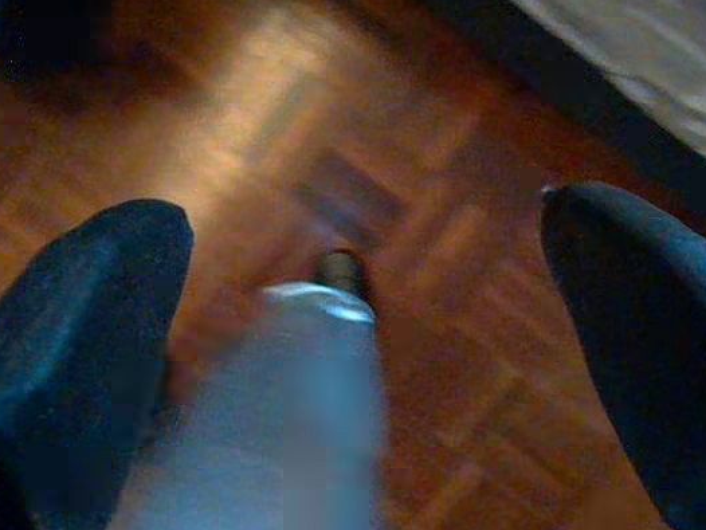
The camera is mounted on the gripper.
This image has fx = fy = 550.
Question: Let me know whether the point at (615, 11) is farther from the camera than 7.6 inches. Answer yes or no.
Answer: yes

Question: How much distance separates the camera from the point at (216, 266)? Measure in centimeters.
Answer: 67.6 centimeters

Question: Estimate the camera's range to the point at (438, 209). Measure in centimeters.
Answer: 64.7 centimeters

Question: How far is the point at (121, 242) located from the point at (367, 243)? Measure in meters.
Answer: 0.587 meters

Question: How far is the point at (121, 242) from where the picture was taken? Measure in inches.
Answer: 2.9 inches

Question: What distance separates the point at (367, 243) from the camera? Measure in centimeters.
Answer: 65.9 centimeters

